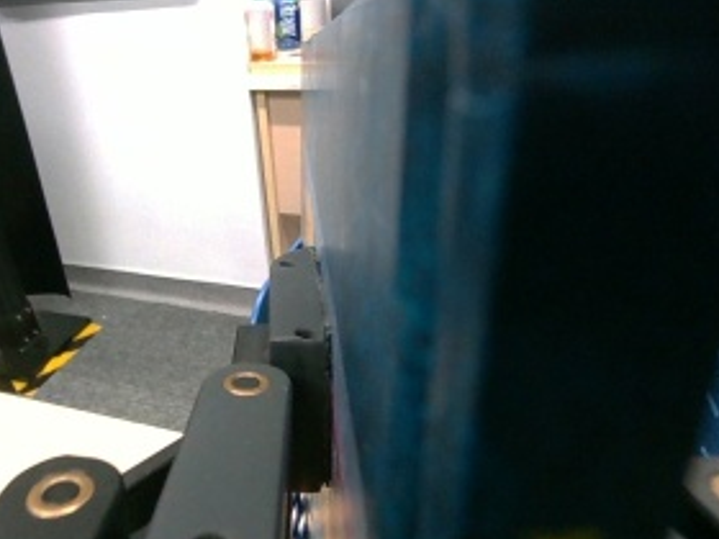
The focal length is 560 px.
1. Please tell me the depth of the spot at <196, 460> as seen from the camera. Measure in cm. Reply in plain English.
The range from the camera to the spot at <196, 460> is 6.3 cm.
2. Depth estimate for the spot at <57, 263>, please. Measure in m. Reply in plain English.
The camera is separated from the spot at <57, 263> by 1.473 m.
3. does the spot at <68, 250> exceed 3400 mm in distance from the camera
no
